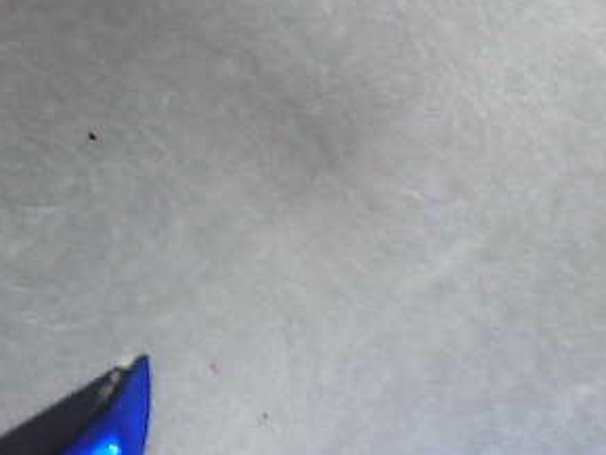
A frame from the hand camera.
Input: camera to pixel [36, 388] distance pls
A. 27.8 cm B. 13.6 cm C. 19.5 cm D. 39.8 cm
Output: D
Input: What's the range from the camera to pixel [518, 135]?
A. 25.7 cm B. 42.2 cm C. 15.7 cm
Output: B
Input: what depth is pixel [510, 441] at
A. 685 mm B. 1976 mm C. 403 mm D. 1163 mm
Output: C
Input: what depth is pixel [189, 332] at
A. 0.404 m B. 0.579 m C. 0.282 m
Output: A
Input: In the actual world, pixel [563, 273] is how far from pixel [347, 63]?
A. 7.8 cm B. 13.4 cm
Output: B
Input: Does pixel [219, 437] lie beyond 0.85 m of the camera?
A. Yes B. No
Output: B
